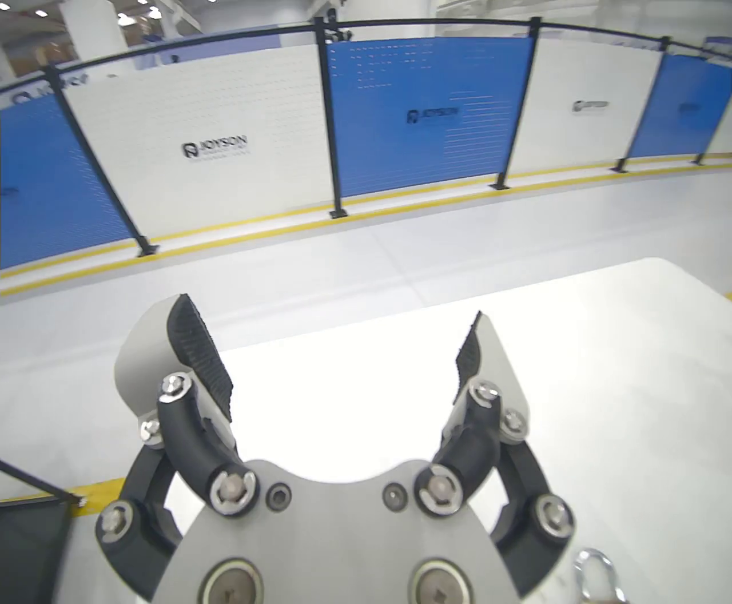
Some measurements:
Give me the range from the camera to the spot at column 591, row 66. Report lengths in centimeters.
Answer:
184.6
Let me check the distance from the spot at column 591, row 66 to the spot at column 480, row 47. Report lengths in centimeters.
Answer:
102.0
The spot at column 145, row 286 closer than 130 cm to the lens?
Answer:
No.
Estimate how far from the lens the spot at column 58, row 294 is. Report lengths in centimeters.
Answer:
167.5
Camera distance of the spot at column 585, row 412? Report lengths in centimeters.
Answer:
33.6
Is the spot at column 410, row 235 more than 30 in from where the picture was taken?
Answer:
Yes.
